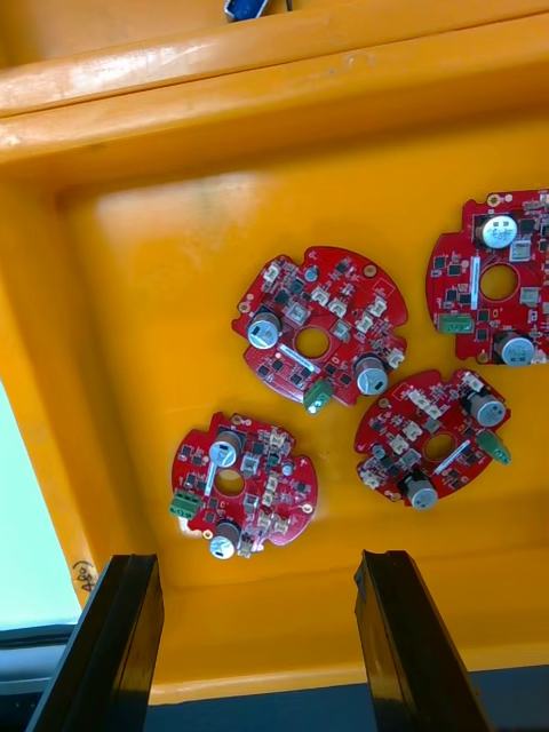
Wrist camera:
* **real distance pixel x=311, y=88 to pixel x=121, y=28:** 11.6 cm.
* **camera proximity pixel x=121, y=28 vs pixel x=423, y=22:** Pixel x=423, y=22.
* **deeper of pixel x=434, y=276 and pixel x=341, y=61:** Pixel x=434, y=276.
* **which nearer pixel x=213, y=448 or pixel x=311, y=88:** Pixel x=311, y=88.
